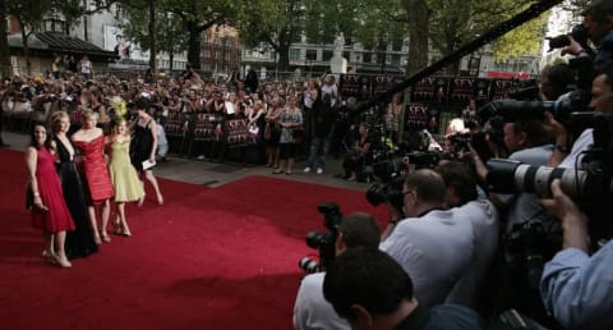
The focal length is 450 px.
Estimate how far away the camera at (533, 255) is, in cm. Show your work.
Opposite edges: (534, 216), (534, 289)
True size ≈ 30.3 cm
Size in pixels = 289 − 216 = 73 px
Distance from the camera = focal length × true size / size in pixels = 450 × 30.3 / 73 = 186.8 cm
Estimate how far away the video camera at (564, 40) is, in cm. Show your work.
Opposite edges: (547, 38), (588, 37)
True size ≈ 28.3 cm
Size in pixels = √((588 − 547)² + (38 − 37)²) = 41 px
Distance from the camera = focal length × true size / size in pixels = 450 × 28.3 / 41 = 310.6 cm
